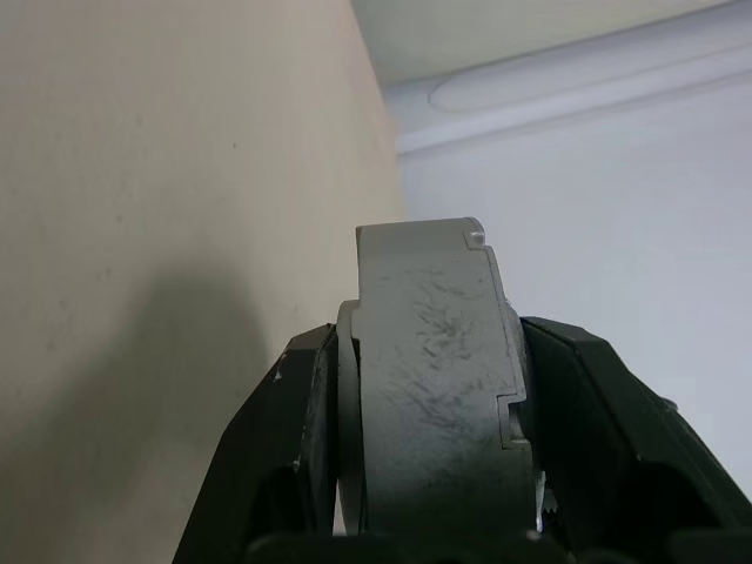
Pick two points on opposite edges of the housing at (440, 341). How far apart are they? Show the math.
True size ≈ 5.9 cm
Opposite edges: (435, 221), (450, 527)
Apparent size = sqrt((450 - 435)^2 + (527 - 221)^2) = 306 px
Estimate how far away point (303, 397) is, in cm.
6.9
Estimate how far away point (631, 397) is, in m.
0.066
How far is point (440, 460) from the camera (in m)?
0.074
